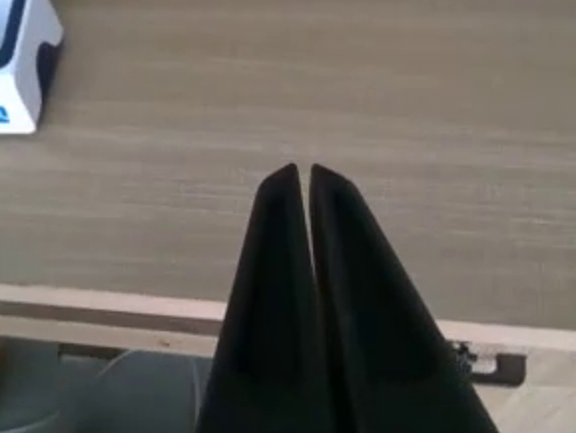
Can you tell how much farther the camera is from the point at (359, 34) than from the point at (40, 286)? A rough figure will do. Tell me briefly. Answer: By about 12 cm.
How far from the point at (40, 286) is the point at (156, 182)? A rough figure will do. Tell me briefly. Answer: The distance is about 11 cm.
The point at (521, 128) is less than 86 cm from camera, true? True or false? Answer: true
